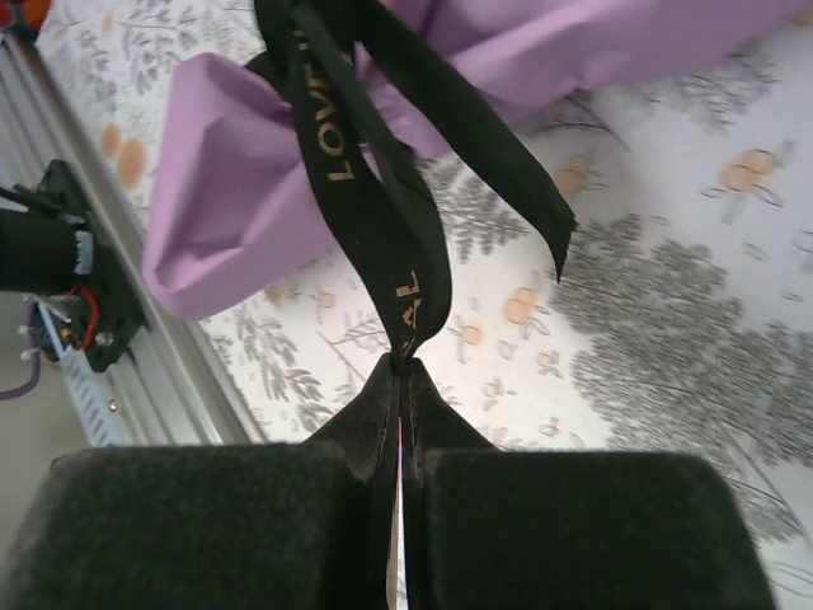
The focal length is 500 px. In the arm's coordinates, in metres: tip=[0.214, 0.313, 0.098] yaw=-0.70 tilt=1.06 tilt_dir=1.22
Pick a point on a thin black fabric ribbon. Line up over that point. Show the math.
Thin black fabric ribbon: pixel (385, 223)
Going straight down, the gripper lands at: (508, 362)
Offset right in the image ≈ -0.001 m
Offset up in the image ≈ 0.042 m
Image right, in the arm's axes = (cos(yaw), sin(yaw)) = (cos(-0.70), sin(-0.70)) = (0.765, -0.644)
Image up, in the arm's axes = (-sin(yaw), cos(yaw)) = (0.644, 0.765)
Move = offset right × image right + offset up × image up = -0.001 × (0.765, -0.644) + 0.042 × (0.644, 0.765) = (0.026, 0.033) m
Target = tip + move = (0.214, 0.313) + (0.026, 0.033) = (0.240, 0.346) m
Distance to move = √(0.026² + 0.033²) = 0.042 m
Lined up to begin with (within 0.02 m)? 0.042 ≥ 0.02, so no
